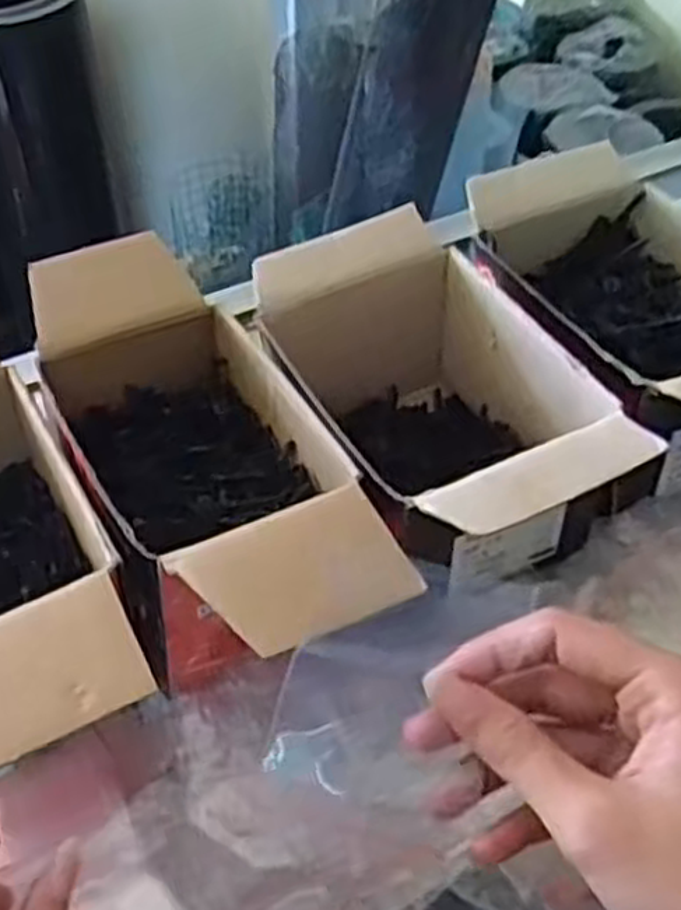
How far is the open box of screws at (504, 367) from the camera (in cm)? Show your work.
Edge pixels: (274, 252), (583, 543)
True size ≈ 17.2 cm
Size in pixels = √((583 − 274)² + (543 − 252)²) = 424 px
Focal length ≈ 990 px
Distance = focal length × true size ÷ size in pixels = 990 × 17.2 ÷ 424 = 40.2 cm
